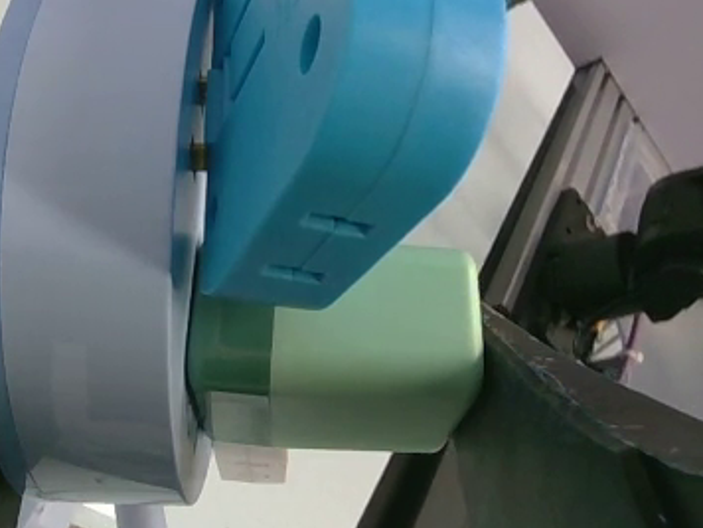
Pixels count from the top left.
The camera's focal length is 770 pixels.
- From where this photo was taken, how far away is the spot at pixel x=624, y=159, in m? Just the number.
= 0.802
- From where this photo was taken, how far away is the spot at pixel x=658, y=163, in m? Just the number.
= 0.857
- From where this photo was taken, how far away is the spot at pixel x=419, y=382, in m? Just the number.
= 0.119
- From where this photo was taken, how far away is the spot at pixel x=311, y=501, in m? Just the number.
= 0.409
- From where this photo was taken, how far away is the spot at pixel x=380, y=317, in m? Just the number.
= 0.119
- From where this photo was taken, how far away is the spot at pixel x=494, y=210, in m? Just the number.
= 0.612
